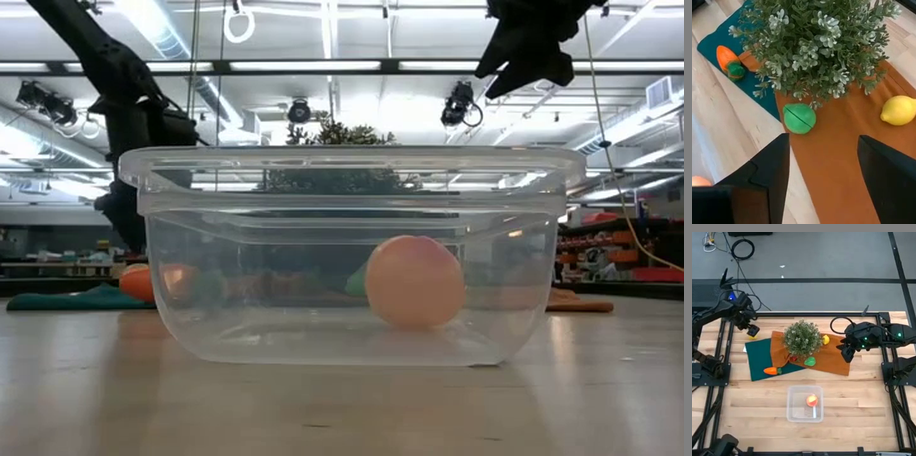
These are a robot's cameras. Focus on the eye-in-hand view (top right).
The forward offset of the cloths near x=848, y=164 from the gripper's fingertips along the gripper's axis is 17.8 cm.
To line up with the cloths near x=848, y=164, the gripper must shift right.
